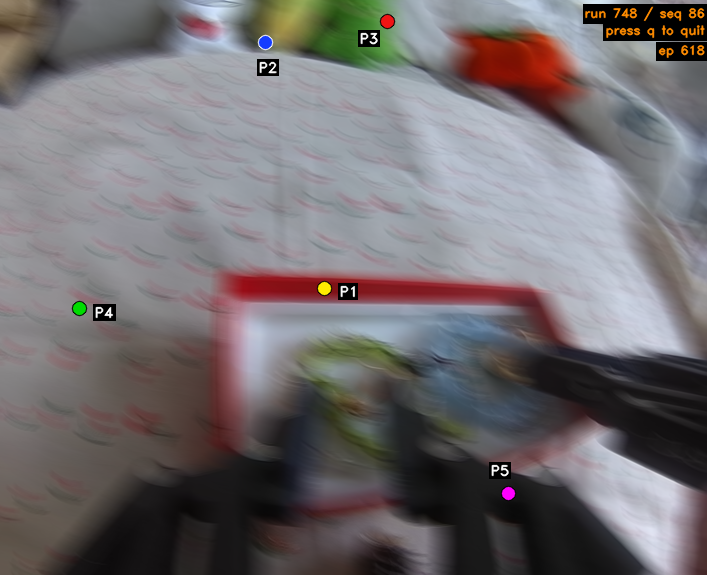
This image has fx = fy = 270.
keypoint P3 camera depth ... 0.416 meters
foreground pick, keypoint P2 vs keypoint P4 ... keypoint P4
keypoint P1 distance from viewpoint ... 0.141 meters
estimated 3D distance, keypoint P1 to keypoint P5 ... 0.107 meters
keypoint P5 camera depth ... 0.064 meters
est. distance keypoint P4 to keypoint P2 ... 0.496 meters
